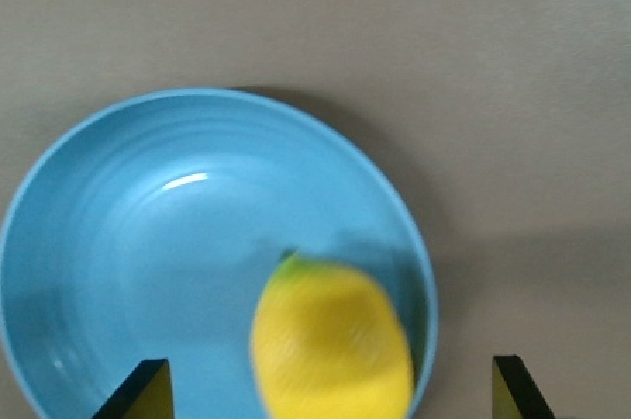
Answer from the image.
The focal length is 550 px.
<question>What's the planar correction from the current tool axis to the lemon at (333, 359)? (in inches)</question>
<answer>0.1 left, 0.8 down</answer>
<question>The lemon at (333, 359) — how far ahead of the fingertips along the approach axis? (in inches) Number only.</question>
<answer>1.9</answer>
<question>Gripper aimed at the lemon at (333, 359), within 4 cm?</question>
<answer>Yes</answer>
